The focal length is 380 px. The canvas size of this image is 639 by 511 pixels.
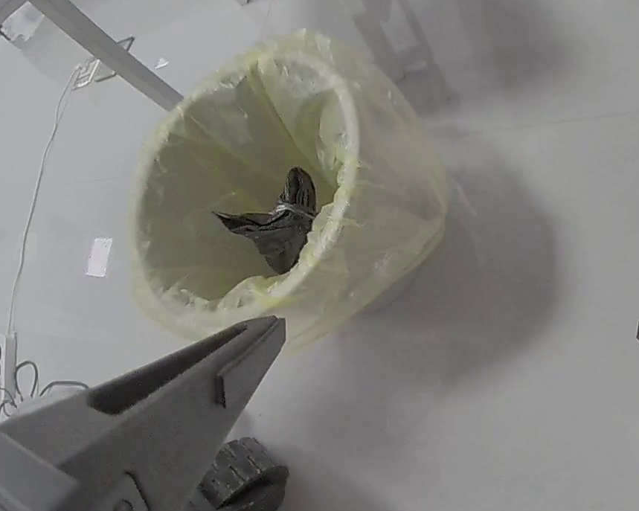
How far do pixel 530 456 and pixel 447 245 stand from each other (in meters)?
0.25

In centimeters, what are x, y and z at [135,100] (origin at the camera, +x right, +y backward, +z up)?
(-46.3, -89.5, 33.6)

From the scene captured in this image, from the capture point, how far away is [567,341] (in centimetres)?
36.1

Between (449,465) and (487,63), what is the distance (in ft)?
1.67

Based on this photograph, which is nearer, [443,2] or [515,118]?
[515,118]

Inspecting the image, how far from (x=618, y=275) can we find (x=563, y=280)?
0.06 m

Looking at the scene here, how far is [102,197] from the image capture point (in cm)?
85.7

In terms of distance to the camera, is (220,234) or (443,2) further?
(443,2)

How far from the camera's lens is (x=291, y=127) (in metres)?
0.34

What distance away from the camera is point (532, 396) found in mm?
373

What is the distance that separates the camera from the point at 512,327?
394mm

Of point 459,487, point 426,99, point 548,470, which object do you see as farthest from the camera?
point 426,99

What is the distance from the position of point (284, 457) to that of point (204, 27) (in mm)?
869

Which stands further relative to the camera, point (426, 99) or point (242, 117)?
point (426, 99)

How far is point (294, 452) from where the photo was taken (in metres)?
0.51

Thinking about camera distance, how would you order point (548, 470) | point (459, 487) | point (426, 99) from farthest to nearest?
1. point (426, 99)
2. point (459, 487)
3. point (548, 470)

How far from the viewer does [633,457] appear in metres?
0.31

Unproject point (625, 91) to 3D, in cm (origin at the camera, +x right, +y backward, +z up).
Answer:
(37.3, -34.4, 18.7)

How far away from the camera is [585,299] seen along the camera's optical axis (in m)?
0.35

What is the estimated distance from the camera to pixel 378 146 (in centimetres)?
25.7

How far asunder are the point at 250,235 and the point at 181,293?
0.254ft

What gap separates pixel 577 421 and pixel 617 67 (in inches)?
17.21

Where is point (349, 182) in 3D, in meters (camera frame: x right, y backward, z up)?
(0.018, -0.244, 0.045)
